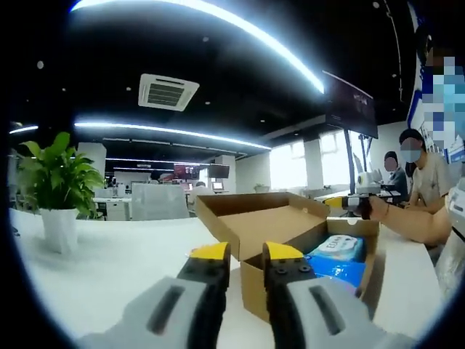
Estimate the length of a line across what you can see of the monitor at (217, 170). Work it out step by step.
Real span ≈ 50.3 cm
Edges: (208, 170), (228, 172)
Span in pixels = √((228 - 208)² + (172 - 170)²) = 20 px
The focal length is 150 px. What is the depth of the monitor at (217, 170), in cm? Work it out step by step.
Depth = focal length · real span / span in pixels = 150 · 50.3 / 20 = 377.2 cm
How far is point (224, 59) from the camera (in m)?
1.705
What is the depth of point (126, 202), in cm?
224.7
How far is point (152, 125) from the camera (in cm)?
318.0
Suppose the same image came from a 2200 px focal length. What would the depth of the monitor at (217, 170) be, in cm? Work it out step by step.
Depth = focal length · real span / span in pixels = 2200 · 50.3 / 20 = 5533.0 cm
